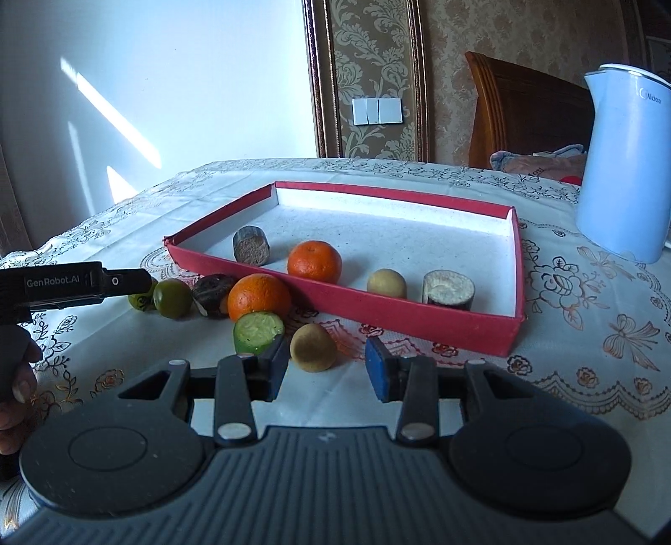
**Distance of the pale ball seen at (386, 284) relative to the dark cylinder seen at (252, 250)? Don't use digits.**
thirteen centimetres

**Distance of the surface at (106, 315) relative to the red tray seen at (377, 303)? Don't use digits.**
twenty-five centimetres

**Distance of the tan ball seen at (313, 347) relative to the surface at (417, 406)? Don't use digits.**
twelve centimetres

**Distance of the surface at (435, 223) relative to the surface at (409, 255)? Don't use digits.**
eight centimetres

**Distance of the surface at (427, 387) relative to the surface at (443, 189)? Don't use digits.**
forty-three centimetres

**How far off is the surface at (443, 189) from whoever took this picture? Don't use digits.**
forty-four centimetres

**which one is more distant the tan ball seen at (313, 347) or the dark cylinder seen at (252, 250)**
the dark cylinder

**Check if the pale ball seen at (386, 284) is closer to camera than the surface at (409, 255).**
yes

